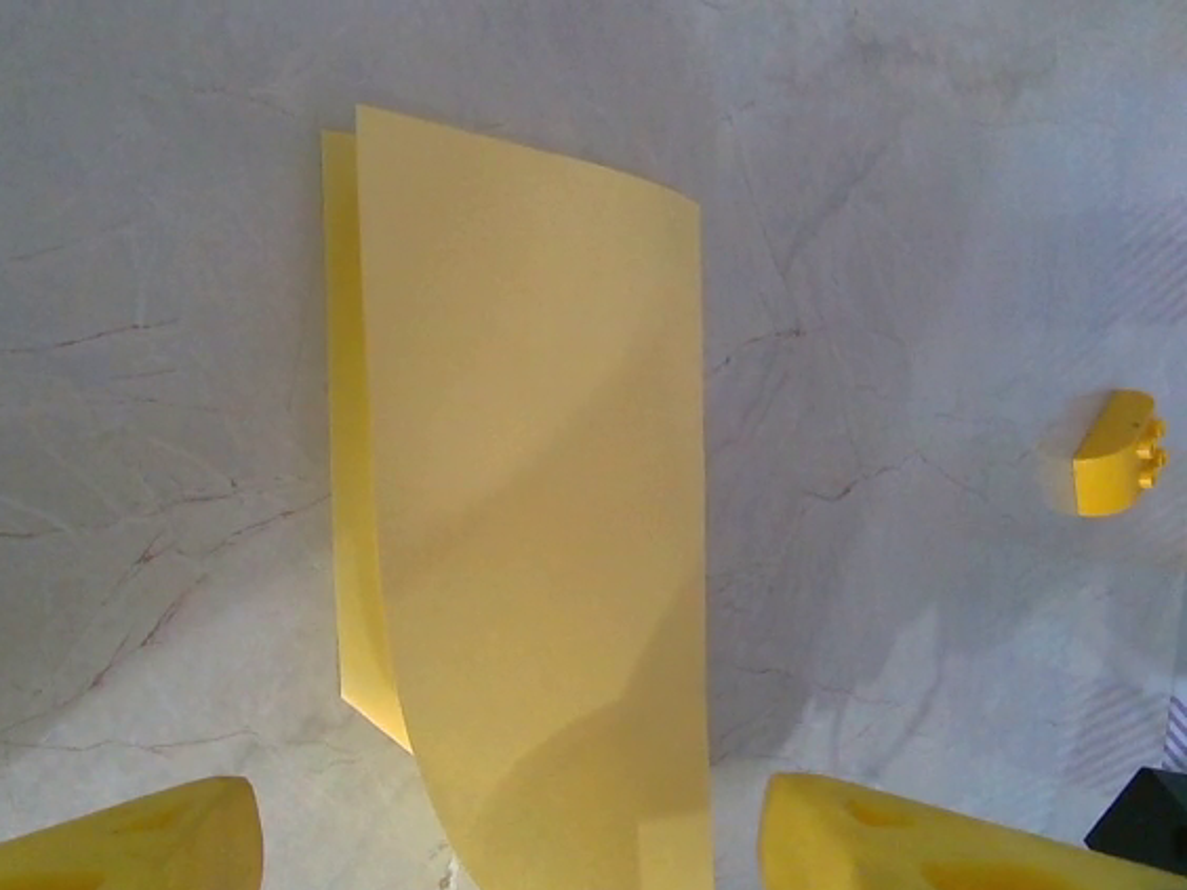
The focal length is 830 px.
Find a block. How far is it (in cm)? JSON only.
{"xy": [1118, 453], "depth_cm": 36.2}
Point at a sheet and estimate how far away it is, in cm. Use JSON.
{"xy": [535, 609], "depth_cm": 15.9}
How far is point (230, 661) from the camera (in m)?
0.13
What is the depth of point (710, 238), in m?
0.19
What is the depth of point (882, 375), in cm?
25.2
